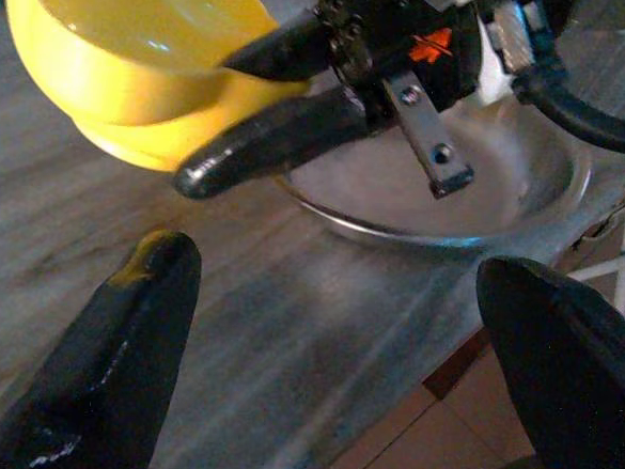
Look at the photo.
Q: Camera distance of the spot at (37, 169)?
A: Approximately 205 millimeters
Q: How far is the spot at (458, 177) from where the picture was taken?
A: Approximately 144 millimeters
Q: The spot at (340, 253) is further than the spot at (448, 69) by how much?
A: Approximately 39 millimeters
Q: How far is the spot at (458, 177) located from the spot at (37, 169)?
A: Approximately 190 millimeters
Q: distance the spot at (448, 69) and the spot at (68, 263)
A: Approximately 159 millimeters
